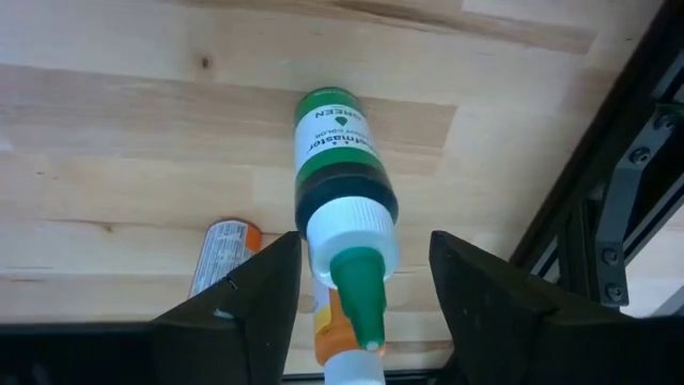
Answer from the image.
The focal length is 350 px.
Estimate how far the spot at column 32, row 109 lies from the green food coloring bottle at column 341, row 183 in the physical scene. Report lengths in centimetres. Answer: Approx. 15.4 cm.
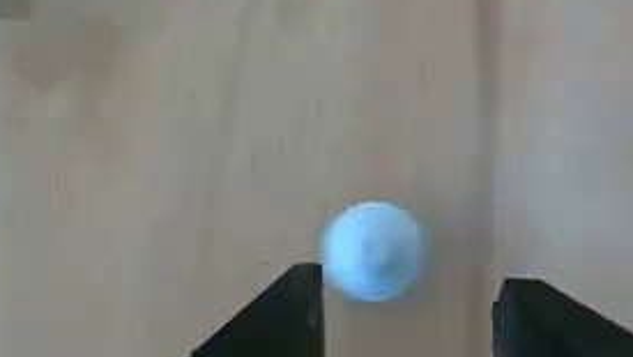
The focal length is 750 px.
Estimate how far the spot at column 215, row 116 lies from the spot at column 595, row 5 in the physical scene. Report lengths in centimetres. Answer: Approx. 9.0 cm.
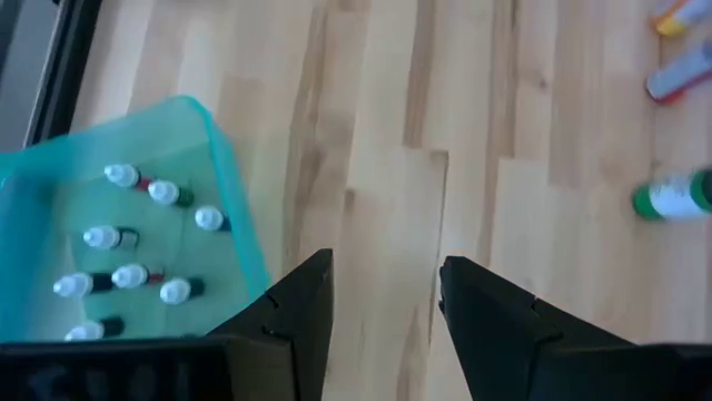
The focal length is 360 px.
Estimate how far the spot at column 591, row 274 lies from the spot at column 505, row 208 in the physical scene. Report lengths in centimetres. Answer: Approx. 8.9 cm.
